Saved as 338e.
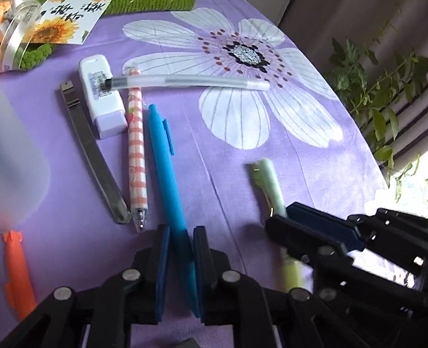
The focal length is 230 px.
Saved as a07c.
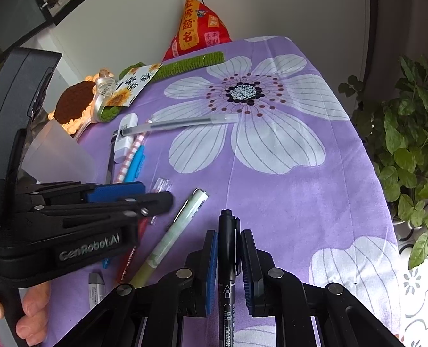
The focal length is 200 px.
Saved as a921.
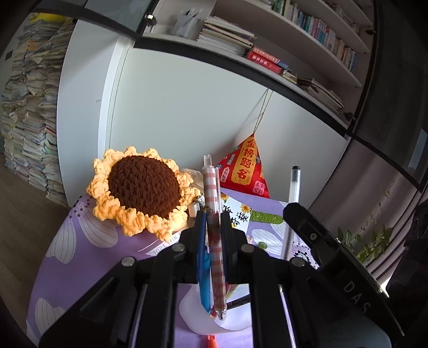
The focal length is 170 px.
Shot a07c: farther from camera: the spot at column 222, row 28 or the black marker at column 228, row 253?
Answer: The spot at column 222, row 28.
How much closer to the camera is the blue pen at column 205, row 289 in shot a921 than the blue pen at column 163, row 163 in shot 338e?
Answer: 1.3 inches.
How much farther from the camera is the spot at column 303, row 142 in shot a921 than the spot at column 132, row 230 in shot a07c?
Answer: 20.8 inches.
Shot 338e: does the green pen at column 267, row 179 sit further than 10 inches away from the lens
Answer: No.
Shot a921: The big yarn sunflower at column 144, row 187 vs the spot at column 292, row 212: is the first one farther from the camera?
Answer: Yes.
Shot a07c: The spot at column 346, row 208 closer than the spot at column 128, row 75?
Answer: Yes.
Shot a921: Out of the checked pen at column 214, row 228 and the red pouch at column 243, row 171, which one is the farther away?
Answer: The red pouch.
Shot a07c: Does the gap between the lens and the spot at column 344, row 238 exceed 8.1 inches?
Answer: No.
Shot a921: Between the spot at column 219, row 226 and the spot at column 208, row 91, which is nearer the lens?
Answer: The spot at column 219, row 226.
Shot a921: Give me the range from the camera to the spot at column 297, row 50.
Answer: Approximately 23.4 inches.
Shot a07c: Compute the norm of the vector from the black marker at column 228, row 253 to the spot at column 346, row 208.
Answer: Approximately 3.7 inches.
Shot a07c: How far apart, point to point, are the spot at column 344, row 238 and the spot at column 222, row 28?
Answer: Approximately 18.5 inches.
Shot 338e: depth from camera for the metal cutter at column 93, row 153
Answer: Approximately 5.1 inches.
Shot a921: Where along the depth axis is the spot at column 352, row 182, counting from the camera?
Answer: Approximately 24.9 inches.
